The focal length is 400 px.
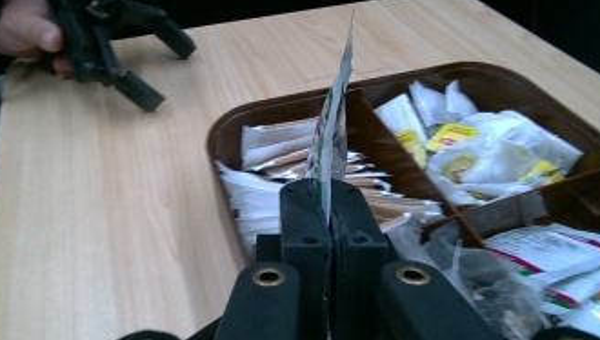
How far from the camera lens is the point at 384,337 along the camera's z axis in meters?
0.074

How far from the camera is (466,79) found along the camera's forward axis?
0.338 meters

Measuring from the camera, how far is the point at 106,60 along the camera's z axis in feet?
1.088

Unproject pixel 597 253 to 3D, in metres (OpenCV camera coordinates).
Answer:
(0.167, 0.047, 0.226)

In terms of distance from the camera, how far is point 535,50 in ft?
1.576

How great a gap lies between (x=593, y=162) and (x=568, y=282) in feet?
0.363

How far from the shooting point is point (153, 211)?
28.6cm

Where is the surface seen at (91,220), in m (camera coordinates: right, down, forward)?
(-0.151, 0.037, 0.277)

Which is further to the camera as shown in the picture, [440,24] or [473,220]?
[440,24]

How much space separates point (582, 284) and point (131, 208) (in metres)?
0.286

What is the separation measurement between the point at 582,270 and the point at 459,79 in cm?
17.8

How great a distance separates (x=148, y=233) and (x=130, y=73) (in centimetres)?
15.1

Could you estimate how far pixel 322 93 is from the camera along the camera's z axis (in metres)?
0.299

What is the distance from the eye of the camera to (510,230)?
271 millimetres

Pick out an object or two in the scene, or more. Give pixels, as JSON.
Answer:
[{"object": "thin sachet", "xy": [335, 110]}]

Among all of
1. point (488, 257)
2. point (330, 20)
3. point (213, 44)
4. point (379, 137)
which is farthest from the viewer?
point (330, 20)

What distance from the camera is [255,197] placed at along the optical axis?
232 mm
